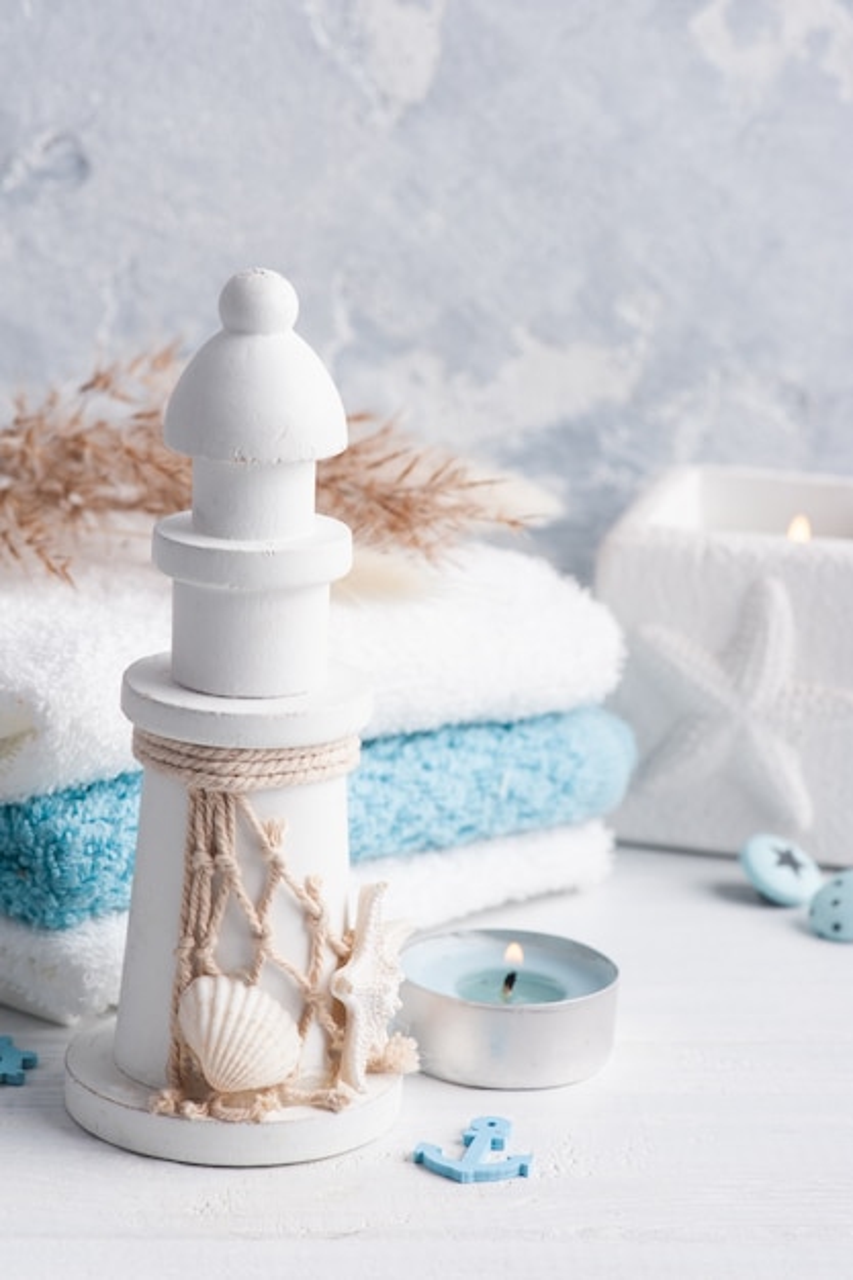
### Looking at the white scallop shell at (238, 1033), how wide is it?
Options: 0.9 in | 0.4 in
0.9 in

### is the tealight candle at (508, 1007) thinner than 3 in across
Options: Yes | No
Yes

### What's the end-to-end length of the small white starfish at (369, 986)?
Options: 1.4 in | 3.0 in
1.4 in

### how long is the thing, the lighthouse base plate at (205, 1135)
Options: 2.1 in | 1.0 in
2.1 in

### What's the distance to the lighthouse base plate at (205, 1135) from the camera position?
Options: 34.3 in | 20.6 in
20.6 in

